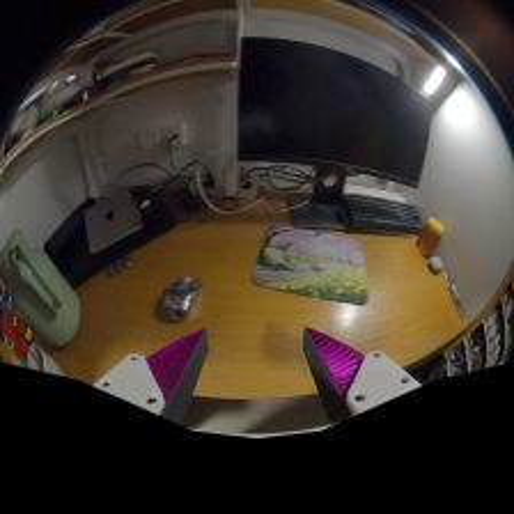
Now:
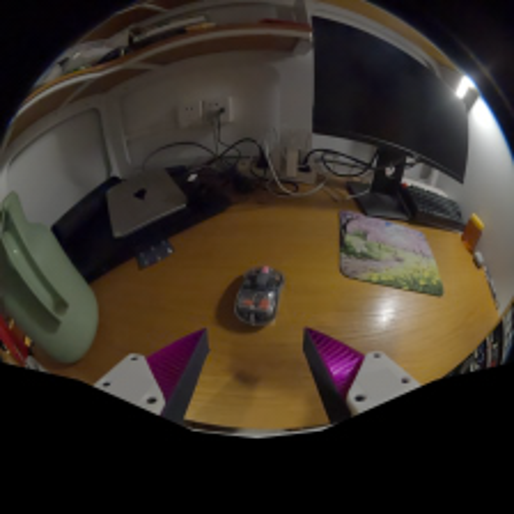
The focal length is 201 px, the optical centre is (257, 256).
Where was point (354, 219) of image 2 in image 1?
[281, 232]
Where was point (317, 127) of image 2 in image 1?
[241, 155]
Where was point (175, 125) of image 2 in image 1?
[140, 148]
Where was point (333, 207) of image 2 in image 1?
[266, 221]
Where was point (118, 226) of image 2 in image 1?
[93, 243]
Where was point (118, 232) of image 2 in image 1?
[93, 249]
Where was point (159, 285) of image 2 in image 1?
[120, 290]
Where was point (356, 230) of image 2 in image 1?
[279, 243]
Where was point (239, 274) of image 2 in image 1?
[172, 282]
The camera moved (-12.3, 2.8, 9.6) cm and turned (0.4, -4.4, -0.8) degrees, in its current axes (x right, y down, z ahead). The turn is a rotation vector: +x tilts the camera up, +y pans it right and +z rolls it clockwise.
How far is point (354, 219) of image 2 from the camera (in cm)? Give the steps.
In image 1: (281, 232)
Lens distortion: too large to triangulate
Estimated depth ≈ 43.0 cm
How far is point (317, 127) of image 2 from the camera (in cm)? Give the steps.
In image 1: (241, 155)
Lens distortion: too large to triangulate
Estimated depth ≈ 32.8 cm
